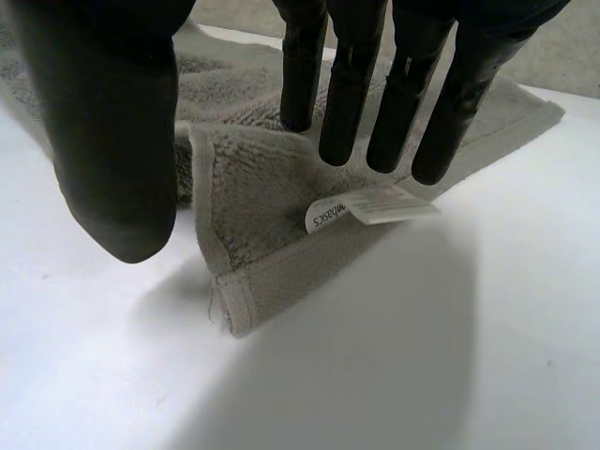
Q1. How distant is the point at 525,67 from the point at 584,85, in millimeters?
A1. 81 mm

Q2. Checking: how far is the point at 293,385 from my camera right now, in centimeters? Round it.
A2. 16 cm

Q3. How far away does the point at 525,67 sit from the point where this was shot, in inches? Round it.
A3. 21 in

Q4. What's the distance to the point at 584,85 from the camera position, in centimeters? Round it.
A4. 52 cm

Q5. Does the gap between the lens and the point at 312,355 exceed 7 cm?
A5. yep

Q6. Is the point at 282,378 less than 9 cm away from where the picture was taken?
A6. nope

